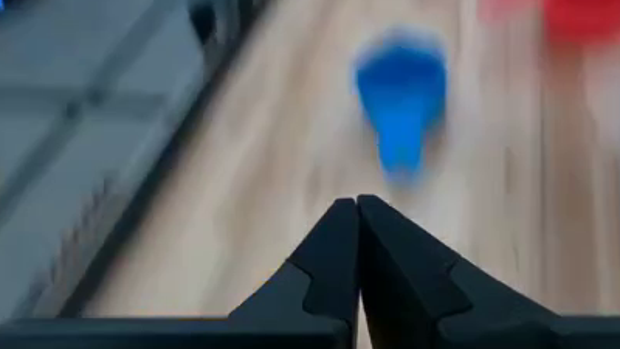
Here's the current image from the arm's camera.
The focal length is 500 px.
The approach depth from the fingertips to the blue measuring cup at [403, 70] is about 36.0 centimetres.
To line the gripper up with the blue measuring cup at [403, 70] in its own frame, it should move 7.8 centimetres right and 5.0 centimetres down.
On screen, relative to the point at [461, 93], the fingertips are lower.
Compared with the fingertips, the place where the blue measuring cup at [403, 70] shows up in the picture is higher.
